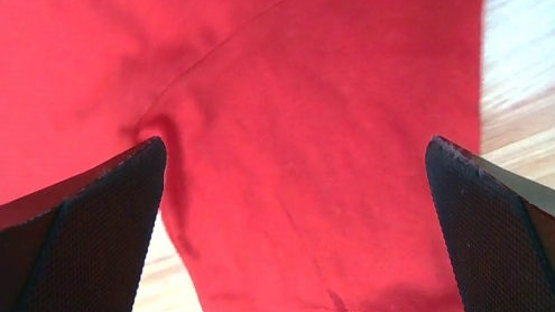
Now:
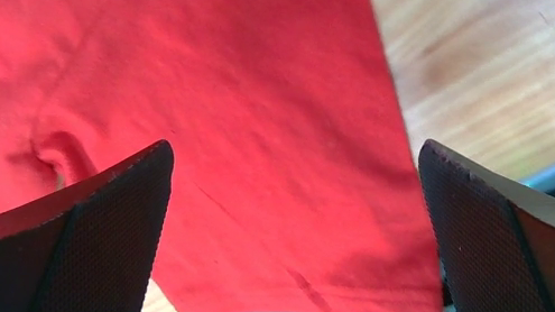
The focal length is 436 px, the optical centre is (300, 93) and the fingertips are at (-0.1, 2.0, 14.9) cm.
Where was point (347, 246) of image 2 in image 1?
[395, 275]
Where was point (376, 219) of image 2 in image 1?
[432, 252]
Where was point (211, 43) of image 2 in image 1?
[335, 62]
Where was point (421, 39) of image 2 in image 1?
[513, 95]
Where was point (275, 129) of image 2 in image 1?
[366, 150]
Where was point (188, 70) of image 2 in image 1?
[306, 82]
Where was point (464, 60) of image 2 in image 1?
[545, 119]
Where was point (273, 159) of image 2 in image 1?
[353, 177]
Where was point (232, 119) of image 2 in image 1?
[330, 133]
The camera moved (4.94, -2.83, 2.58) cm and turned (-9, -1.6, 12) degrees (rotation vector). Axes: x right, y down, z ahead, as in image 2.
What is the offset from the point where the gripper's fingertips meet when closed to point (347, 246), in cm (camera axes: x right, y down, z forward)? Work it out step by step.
Same point in image 1: (395, 275)
Lens distortion: small
Corrected for the turn = (395, 275) rotated by (9, 1.6, -12) degrees = (430, 177)
Shift in x = 430 - 347 = 83 px
Pixels from centre = 430 - 300 = 130 px
Depth = (focal length × move right - pixels from centre × move ahead) / shift = (436 × 4.94 - 130 × 2.58) / 83 = (2153.84 - 335.4) / 83 = 1818.44 / 83 = 21.9 cm
Right of the camera = (x - centre x) × depth / focal length = (347 - 300) × 21.9 / 436 = 2.4 cm
Down from the camera = (y - centre y) × depth / focal length = (246 - 93) × 21.9 / 436 = 7.7 cm
Offset = (right, down, depth) - fingertips = (2.4, 7.7, 21.9) - (-0.1, 2.0, 14.9) = (2.5, 5.7, 7.0) cm
Between the fingers? no
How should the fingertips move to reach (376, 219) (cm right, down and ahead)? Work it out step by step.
Same point in image 1: (432, 252)
Lens distortion: small
Corrected for the turn = (432, 252) rotated by (9, 1.6, -12) degrees = (462, 149)
Shift in x = 462 - 376 = 86 px
Pixels from centre = 462 - 300 = 162 px
Depth = (focal length × move right - pixels from centre × move ahead) / shift = (436 × 4.94 - 162 × 2.58) / 86 = (2153.84 - 417.96) / 86 = 1735.88 / 86 = 20.2 cm
Right of the camera = (x - centre x) × depth / focal length = (376 - 300) × 20.2 / 436 = 3.5 cm
Down from the camera = (y - centre y) × depth / focal length = (219 - 93) × 20.2 / 436 = 5.8 cm
Offset = (right, down, depth) - fingertips = (3.5, 5.8, 20.2) - (-0.1, 2.0, 14.9) = (3.6, 3.8, 5.3) cm
Between the fingers? no
